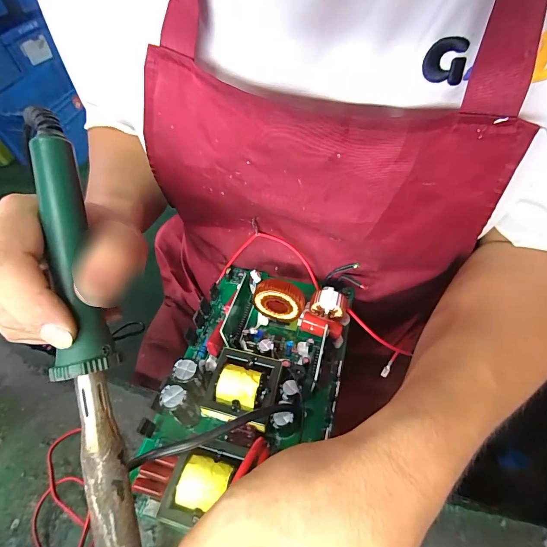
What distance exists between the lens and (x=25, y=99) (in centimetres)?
195.9

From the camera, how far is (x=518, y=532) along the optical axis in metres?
0.20

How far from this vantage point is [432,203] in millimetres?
203

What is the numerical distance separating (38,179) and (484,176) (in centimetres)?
24.5

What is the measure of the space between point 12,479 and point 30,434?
29 millimetres

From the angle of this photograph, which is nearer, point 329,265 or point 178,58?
point 178,58

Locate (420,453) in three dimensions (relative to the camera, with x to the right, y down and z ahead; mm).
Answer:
(64, 78, 142)

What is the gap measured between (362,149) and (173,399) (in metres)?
0.19

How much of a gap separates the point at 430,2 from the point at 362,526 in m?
0.23

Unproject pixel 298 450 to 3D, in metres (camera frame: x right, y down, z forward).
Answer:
(0.012, 0.084, 0.155)

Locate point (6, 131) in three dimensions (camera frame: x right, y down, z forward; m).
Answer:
(-1.483, -0.787, 1.823)

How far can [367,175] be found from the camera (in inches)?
7.32

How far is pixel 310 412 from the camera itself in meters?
0.24

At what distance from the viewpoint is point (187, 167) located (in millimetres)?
244

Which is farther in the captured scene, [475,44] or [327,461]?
[475,44]

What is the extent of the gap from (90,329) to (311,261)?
0.19m

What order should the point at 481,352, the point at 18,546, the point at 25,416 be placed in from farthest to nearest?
the point at 25,416 → the point at 18,546 → the point at 481,352

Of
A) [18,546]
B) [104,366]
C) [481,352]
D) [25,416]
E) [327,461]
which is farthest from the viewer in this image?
[25,416]

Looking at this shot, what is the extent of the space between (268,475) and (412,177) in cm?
16.9

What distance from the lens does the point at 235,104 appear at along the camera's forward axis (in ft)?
0.59

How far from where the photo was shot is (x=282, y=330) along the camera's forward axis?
0.966ft

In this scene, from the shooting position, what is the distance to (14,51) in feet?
6.58

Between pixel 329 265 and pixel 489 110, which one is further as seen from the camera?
pixel 329 265
